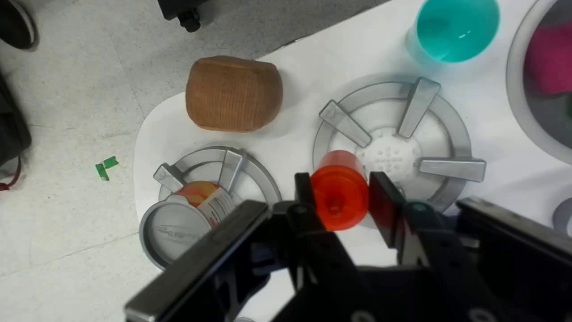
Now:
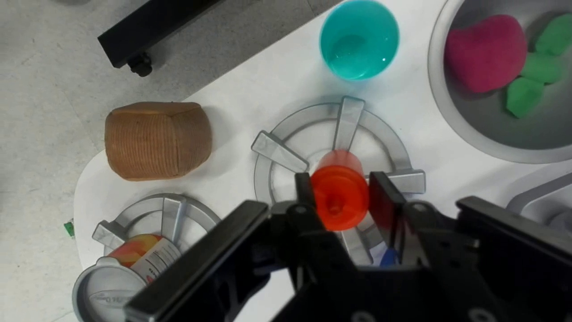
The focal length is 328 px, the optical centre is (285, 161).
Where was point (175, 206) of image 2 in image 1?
[236, 159]
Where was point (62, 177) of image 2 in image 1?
[99, 120]
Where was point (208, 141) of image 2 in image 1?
[279, 101]
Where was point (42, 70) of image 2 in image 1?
[92, 12]
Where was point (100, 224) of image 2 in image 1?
[162, 166]
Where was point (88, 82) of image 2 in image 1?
[135, 30]
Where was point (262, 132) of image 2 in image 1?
[332, 101]
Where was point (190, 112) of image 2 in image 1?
[271, 71]
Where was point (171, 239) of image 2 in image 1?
[227, 189]
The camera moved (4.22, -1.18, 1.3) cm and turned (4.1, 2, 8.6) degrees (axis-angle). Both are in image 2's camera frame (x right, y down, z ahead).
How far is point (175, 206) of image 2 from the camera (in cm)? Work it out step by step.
Match in image 1: (236, 159)
Lens distortion: small
Corrected for the turn = (236, 159) rotated by (-4.1, -2, -8.6) degrees = (226, 191)
Disparity in x = 226 - 175 = 51 px
Pixels from centre = 226 - 285 = -59 px
Depth = (focal length * move right - pixels from centre * move ahead) / disparity = (328 * 4.22 - (-59) * 1.3) / 51 = (1384.16 - (-76.7)) / 51 = 1460.86 / 51 = 28.6 cm
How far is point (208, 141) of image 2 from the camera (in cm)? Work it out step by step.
Match in image 1: (279, 101)
Lens distortion: small
Corrected for the turn = (279, 101) rotated by (-4.1, -2, -8.6) degrees = (261, 127)
Disparity in x = 261 - 208 = 53 px
Pixels from centre = 261 - 285 = -24 px
Depth = (focal length * move right - pixels from centre * move ahead) / disparity = (328 * 4.22 - (-24) * 1.3) / 53 = (1384.16 - (-31.2)) / 53 = 1415.36 / 53 = 26.7 cm
